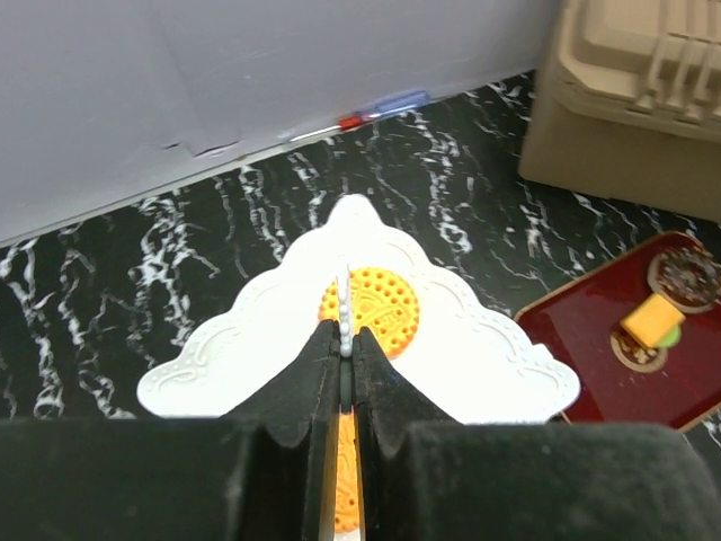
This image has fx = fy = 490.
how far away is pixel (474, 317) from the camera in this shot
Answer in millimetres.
236 millimetres.
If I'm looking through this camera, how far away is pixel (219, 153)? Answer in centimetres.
57.7 centimetres.
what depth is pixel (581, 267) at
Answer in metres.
0.533 metres.
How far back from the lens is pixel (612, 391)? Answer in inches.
18.8 inches.
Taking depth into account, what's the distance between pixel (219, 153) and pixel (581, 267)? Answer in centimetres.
43.4 centimetres.
